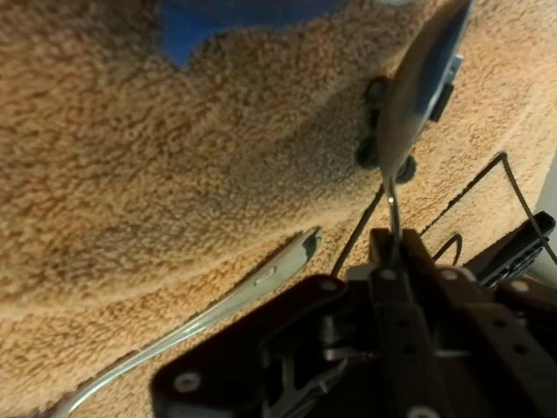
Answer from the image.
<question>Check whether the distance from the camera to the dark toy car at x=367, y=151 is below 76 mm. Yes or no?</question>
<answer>No.</answer>
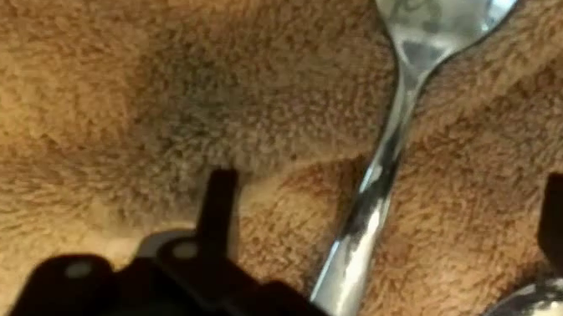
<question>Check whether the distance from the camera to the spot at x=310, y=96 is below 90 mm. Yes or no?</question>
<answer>No.</answer>
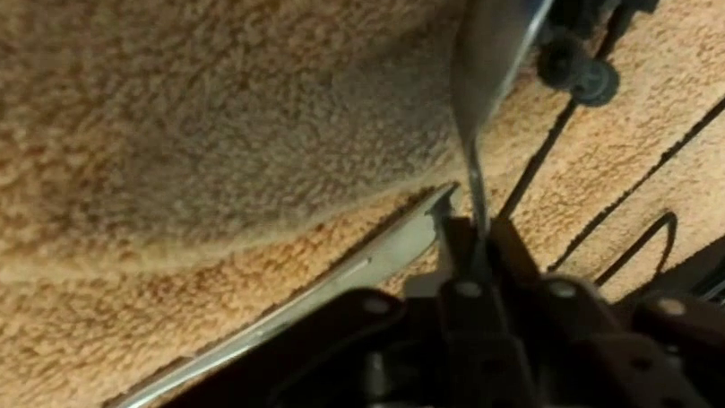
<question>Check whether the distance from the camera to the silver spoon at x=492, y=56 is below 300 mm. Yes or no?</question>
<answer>Yes.</answer>
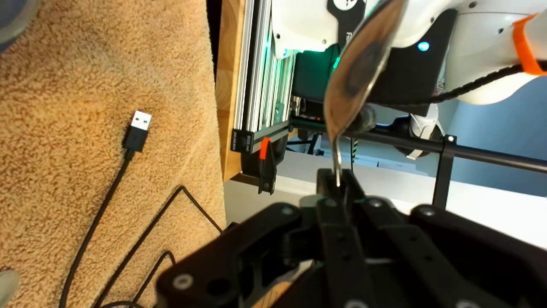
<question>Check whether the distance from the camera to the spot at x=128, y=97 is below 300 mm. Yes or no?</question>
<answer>Yes.</answer>
